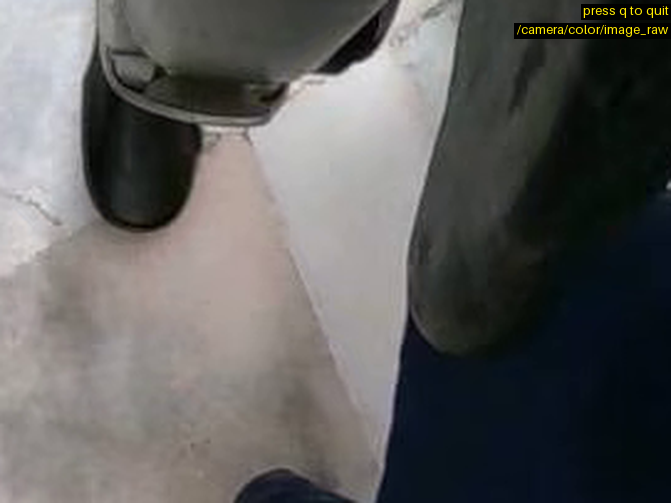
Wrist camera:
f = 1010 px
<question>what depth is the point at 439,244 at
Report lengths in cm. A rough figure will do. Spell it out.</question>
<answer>Nine centimetres.</answer>
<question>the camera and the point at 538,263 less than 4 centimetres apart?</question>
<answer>No.</answer>
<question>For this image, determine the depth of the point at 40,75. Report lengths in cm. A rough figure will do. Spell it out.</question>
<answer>Sixty-one centimetres.</answer>
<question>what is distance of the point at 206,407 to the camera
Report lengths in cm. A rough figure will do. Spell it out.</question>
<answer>Sixty-one centimetres.</answer>
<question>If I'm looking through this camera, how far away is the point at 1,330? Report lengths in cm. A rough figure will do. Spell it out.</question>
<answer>Fifty-nine centimetres.</answer>
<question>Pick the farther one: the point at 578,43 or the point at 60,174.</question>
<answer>The point at 60,174.</answer>
